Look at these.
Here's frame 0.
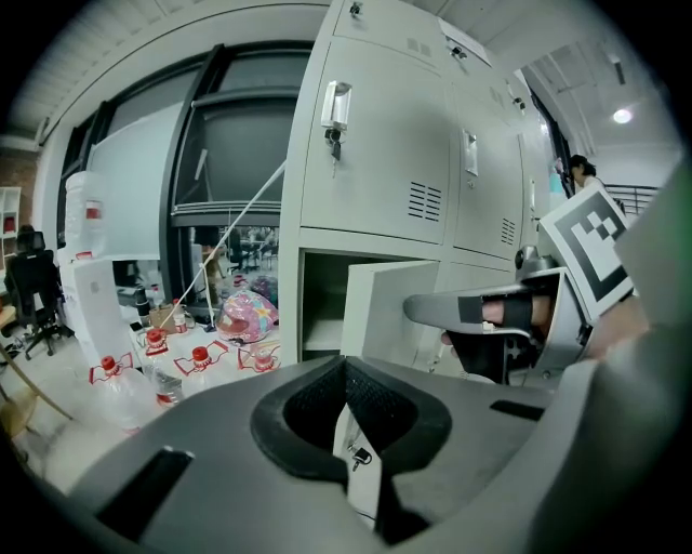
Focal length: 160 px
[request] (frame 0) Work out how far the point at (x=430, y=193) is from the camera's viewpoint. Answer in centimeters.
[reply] Around 25.4 centimetres.
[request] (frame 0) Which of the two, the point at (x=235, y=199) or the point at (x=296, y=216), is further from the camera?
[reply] The point at (x=235, y=199).
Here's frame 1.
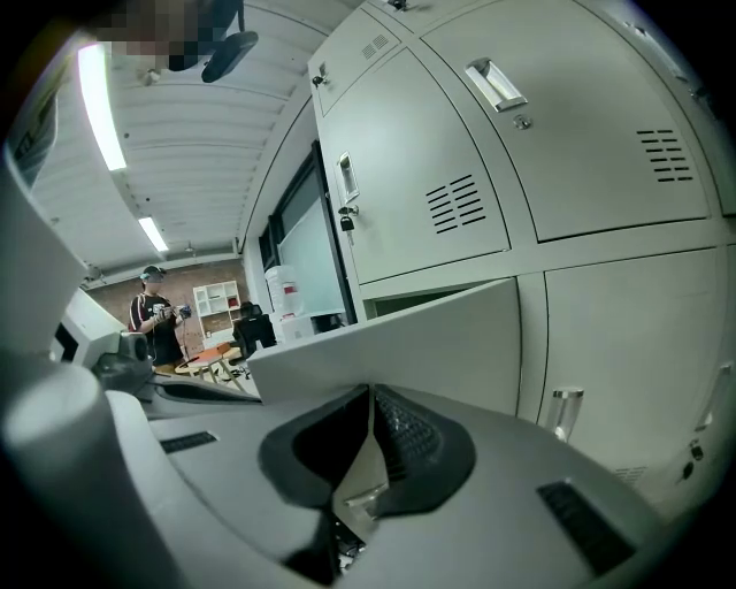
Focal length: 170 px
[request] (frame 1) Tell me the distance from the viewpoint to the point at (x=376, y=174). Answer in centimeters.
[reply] Around 25.7 centimetres.
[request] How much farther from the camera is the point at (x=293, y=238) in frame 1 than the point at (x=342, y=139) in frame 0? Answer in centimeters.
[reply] 196.2 centimetres.
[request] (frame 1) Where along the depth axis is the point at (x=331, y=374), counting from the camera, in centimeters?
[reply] Around 11.0 centimetres.
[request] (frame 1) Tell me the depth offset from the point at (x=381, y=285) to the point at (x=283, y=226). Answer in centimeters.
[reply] Around 221.8 centimetres.
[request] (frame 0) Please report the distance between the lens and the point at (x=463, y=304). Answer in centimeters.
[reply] Around 10.2 centimetres.
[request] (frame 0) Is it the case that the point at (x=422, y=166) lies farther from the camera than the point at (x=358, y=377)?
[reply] Yes.
